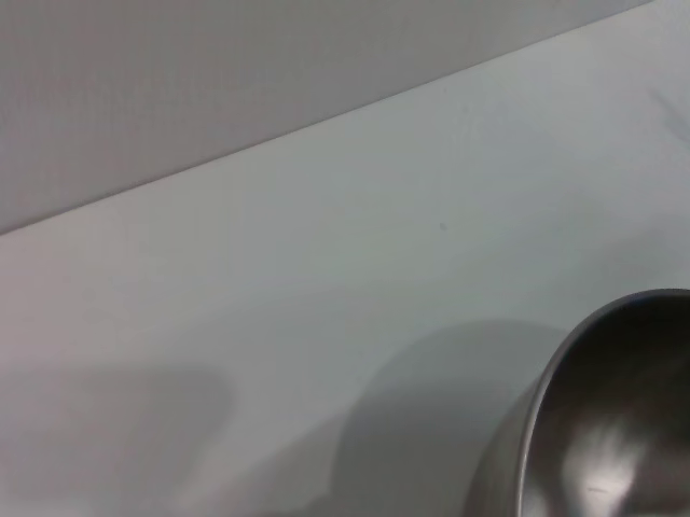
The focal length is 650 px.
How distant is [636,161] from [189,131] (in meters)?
0.291

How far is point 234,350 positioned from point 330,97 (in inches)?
6.89

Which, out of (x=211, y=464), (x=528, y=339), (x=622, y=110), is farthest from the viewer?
(x=622, y=110)

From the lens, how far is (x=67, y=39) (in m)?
0.279

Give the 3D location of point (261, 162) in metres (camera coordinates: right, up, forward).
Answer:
(-0.045, 0.059, 0.391)

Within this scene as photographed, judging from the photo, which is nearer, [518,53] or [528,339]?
[528,339]

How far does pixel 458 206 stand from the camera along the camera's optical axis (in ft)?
1.295

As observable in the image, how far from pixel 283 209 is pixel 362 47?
109mm

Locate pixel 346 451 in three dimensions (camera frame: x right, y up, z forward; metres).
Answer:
(0.004, -0.086, 0.298)

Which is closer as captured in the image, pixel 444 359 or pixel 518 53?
pixel 444 359

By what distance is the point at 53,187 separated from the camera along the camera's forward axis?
1.099ft

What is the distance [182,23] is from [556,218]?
0.240 meters

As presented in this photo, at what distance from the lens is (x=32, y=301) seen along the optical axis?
317 millimetres

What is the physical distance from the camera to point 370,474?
294 mm

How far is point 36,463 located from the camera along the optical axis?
0.907ft

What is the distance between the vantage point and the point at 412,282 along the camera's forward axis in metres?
0.358

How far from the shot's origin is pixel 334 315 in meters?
0.339

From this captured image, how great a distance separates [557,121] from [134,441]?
0.339 metres

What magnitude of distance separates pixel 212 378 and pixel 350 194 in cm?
14.0

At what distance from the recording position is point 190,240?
0.351 meters

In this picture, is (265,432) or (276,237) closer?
(265,432)

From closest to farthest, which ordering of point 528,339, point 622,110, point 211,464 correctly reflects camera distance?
1. point 211,464
2. point 528,339
3. point 622,110

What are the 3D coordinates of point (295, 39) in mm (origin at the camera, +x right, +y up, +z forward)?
(-22, 119, 354)
